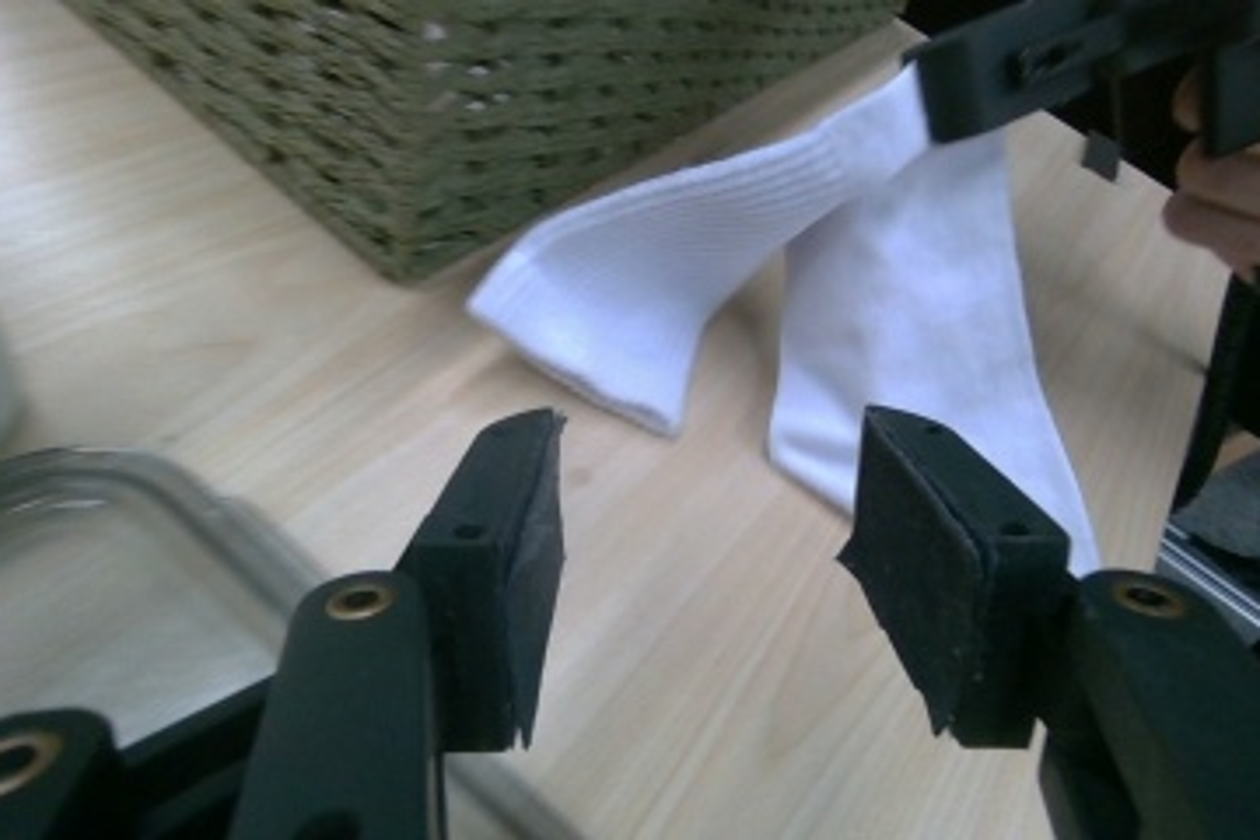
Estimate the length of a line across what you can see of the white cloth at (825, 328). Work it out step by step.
Actual size ≈ 10.2 cm
Endpoints: (773, 457), (920, 101)
Apparent size = √((920 − 773)² + (457 − 101)²) = 385 px
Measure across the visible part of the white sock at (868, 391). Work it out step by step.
Actual size ≈ 7.5 cm
Endpoints: (773, 414), (1029, 355)
Apparent size = √((1029 − 773)² + (414 − 355)²) = 263 px
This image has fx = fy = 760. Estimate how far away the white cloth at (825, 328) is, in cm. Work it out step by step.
Depth = focal length × actual size / apparent size = 760 × 10.2 / 385 = 20.1 cm
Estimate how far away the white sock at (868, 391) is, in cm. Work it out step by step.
Depth = focal length × actual size / apparent size = 760 × 7.5 / 263 = 21.7 cm
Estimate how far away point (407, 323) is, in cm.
21.6
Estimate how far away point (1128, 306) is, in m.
0.332
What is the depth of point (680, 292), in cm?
20.9
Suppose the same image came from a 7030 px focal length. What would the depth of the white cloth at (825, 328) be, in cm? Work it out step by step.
Depth = focal length × actual size / apparent size = 7030 × 10.2 / 385 = 186.2 cm
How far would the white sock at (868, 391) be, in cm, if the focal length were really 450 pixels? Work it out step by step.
Depth = focal length × actual size / apparent size = 450 × 7.5 / 263 = 12.8 cm
